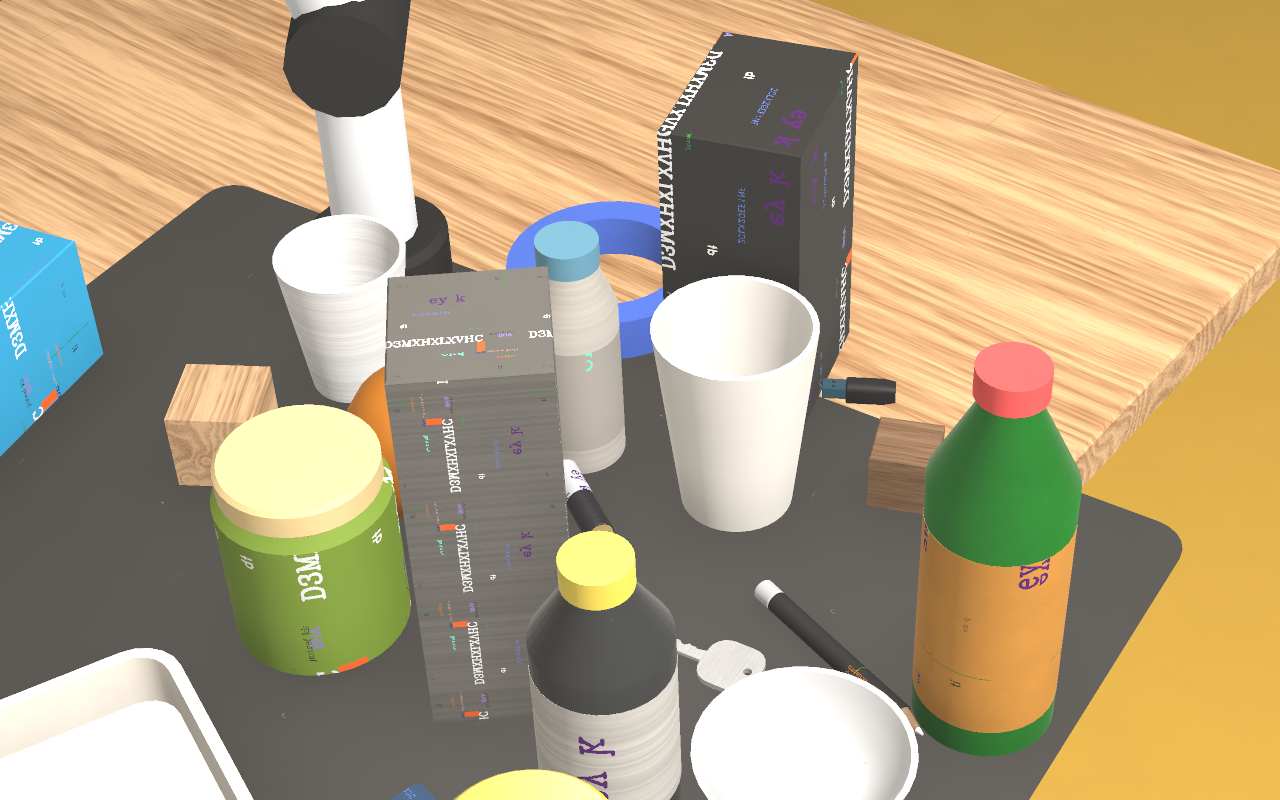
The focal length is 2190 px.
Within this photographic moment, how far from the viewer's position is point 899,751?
911 mm

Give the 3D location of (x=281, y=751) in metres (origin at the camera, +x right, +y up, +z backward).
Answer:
(-0.155, -0.152, -0.945)

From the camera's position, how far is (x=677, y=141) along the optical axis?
994 millimetres

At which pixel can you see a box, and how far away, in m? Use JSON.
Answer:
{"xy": [765, 177], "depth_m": 0.989}

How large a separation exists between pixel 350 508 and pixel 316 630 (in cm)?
6.4

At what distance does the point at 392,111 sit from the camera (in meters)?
1.116

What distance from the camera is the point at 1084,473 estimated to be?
1088 mm

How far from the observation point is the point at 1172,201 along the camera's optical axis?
1.230m

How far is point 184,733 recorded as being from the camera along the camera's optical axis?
950 mm

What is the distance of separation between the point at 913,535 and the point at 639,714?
0.230 metres

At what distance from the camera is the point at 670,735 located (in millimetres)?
876

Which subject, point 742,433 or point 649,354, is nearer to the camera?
point 742,433

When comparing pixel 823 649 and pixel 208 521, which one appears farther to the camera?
pixel 208 521

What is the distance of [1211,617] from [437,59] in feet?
2.843

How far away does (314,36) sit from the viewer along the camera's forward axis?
106.4 centimetres

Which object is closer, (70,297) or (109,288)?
(70,297)

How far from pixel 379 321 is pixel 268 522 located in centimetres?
19.6

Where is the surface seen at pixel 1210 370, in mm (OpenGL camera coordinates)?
(545, 28, -2090)

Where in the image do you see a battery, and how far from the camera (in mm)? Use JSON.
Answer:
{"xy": [583, 501], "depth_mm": 1037}
